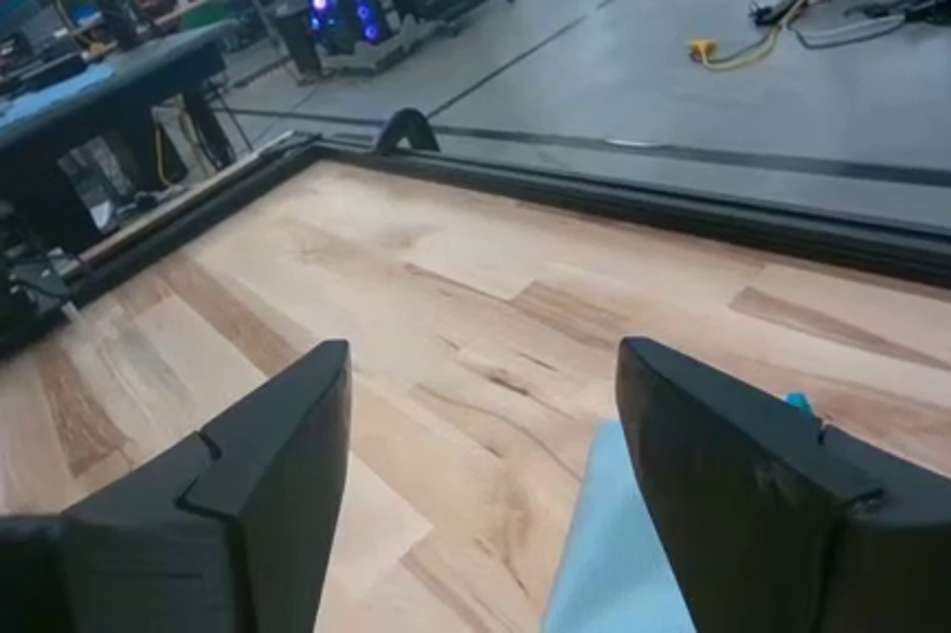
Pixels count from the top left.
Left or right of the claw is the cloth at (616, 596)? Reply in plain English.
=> To center on the cloth at (616, 596), the arm must translate right.
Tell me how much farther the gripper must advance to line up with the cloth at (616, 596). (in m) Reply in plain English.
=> The approach depth from the fingertips to the cloth at (616, 596) is about 0.087 m.
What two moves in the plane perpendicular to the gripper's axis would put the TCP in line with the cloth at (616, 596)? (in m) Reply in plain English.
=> The in-plane displacement from the gripper axis to the cloth at (616, 596) amounts to 0.058 m to the right and 0.142 m down.
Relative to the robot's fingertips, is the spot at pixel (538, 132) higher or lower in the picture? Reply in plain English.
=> In the picture, the spot at pixel (538, 132) appears higher than the robot's fingertips.
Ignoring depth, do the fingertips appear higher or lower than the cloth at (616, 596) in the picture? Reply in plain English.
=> In the picture, the fingertips appear higher than the cloth at (616, 596).
